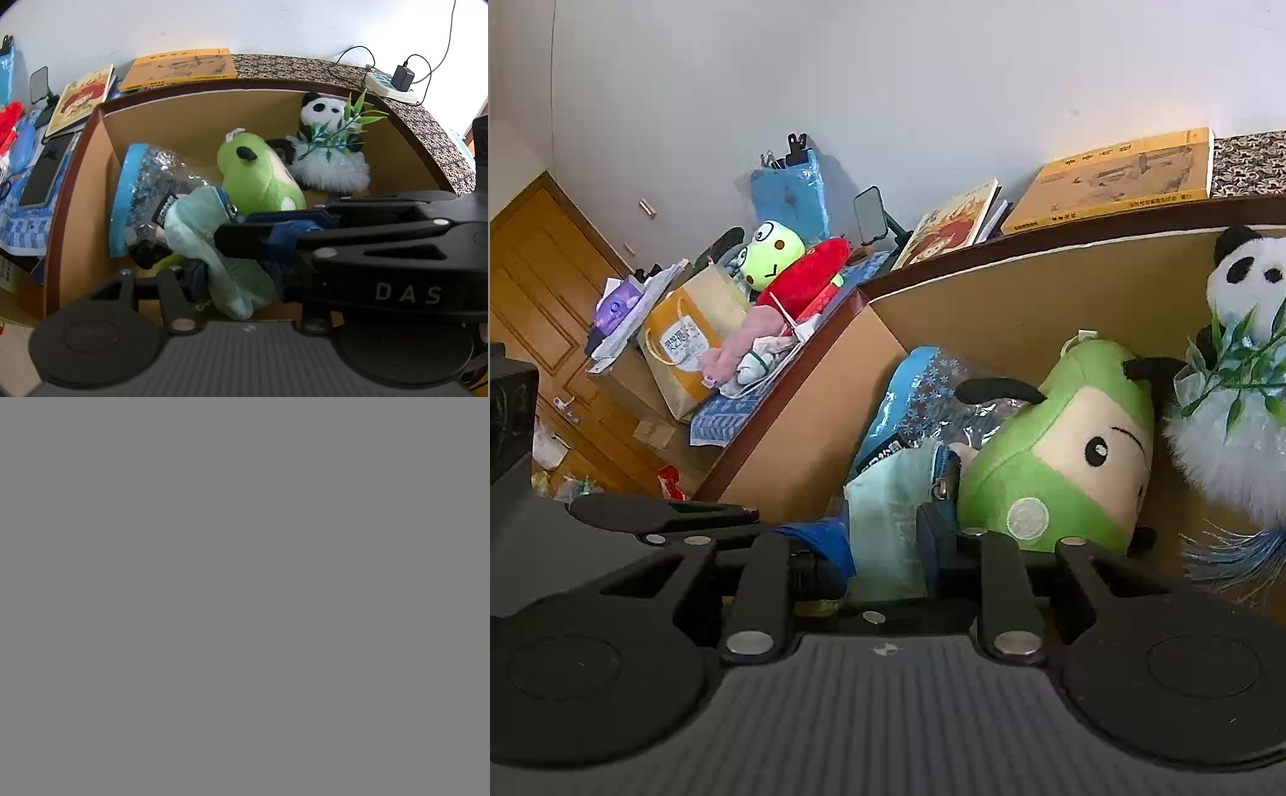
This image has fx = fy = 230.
the power strip near <390, 85> compared to the surface at <267, 51>, nearer ... The power strip near <390, 85>.
the picture book near <85, 97> compared to the yellow book near <183, 69>, nearer ... The picture book.
the surface at <184, 25> compared to the surface at <433, 223>, nearer ... The surface at <433, 223>.
the cardboard box near <189, 129> compared to the surface at <143, 24>, nearer ... The cardboard box near <189, 129>.
the surface at <248, 109> compared to the surface at <124, 89>, nearer ... The surface at <248, 109>.
